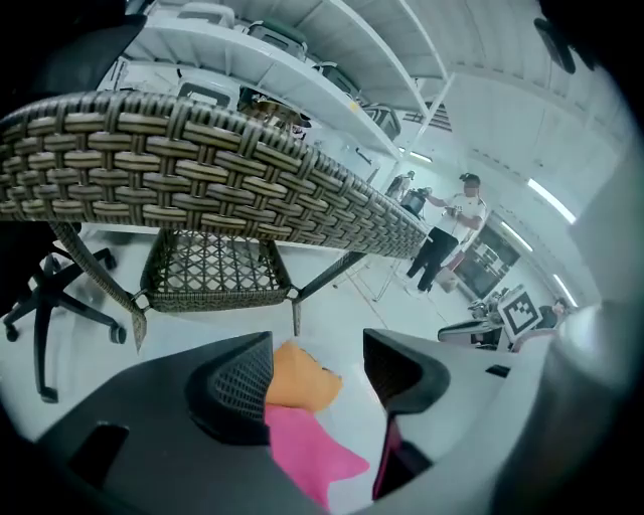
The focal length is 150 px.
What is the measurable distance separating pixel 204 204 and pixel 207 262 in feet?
1.30

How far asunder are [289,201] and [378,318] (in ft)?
3.91

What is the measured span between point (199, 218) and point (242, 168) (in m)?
0.04

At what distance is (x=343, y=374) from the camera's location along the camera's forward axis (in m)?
0.59

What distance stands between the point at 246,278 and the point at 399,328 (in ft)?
4.03

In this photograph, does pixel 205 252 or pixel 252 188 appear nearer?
pixel 252 188

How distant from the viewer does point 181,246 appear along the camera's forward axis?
348 mm

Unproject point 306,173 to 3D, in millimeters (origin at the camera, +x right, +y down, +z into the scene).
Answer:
(-7, -50, 82)

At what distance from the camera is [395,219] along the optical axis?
0.16 meters

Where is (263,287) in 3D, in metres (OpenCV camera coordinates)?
(-0.155, 0.081, 0.401)

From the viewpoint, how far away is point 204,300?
0.28 metres

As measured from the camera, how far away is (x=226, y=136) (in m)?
0.05

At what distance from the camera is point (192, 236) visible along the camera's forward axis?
1.302 ft

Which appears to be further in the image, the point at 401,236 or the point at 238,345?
the point at 401,236

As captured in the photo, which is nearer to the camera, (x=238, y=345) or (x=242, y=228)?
(x=238, y=345)

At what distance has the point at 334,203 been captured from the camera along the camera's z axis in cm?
10.6

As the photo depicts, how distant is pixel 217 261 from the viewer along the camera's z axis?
390 mm

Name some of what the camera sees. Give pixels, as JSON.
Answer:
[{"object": "pink pillow", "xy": [307, 449]}, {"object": "orange pillow", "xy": [301, 377]}]
